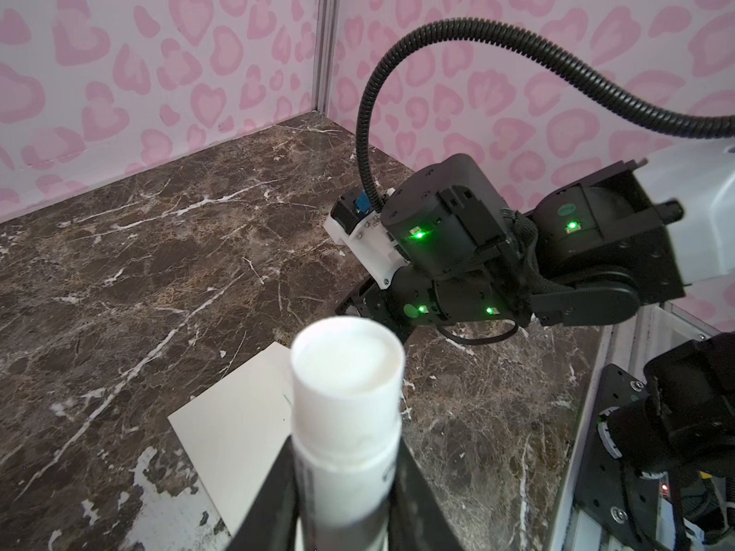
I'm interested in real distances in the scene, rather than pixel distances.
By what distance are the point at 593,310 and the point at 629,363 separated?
1.204 ft

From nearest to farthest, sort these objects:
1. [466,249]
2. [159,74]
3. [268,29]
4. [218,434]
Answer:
1. [466,249]
2. [218,434]
3. [159,74]
4. [268,29]

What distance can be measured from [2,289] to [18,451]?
19.0 centimetres

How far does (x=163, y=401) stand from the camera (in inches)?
11.64

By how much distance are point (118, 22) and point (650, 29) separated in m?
0.718

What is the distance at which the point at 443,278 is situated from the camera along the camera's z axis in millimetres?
237

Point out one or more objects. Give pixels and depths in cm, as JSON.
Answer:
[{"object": "white cylindrical stick", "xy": [347, 382], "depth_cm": 5.8}]

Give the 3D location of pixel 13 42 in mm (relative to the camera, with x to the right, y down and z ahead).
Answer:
(-418, -258, 327)

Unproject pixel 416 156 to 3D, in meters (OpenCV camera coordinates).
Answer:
(0.108, -0.255, 0.717)

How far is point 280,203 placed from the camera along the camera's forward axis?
51.2 cm

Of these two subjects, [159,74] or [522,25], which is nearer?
[159,74]

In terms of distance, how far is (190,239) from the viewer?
425mm

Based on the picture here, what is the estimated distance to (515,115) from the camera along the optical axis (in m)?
0.573

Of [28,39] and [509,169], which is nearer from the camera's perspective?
[28,39]

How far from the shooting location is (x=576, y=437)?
379 mm

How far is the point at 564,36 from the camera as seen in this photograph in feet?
1.606

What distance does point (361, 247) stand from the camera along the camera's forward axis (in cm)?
30.0

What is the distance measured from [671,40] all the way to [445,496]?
0.597m
